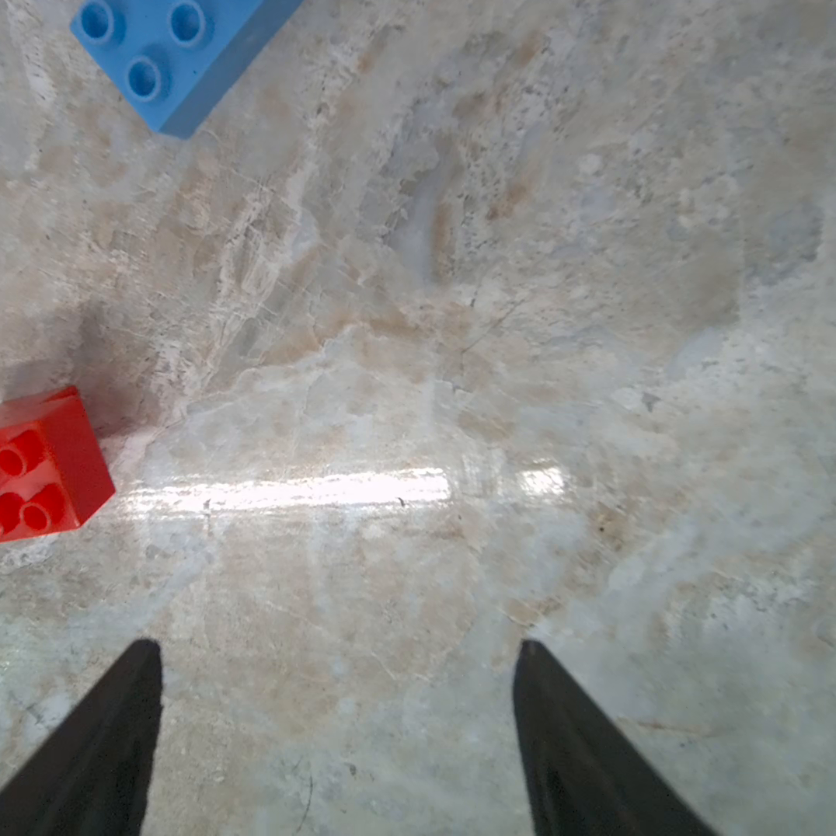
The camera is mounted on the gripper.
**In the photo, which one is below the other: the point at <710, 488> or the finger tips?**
the finger tips

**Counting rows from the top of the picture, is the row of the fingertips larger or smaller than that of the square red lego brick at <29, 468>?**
larger

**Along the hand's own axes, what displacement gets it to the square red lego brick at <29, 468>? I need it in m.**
left by 0.087; up by 0.002; forward by 0.052

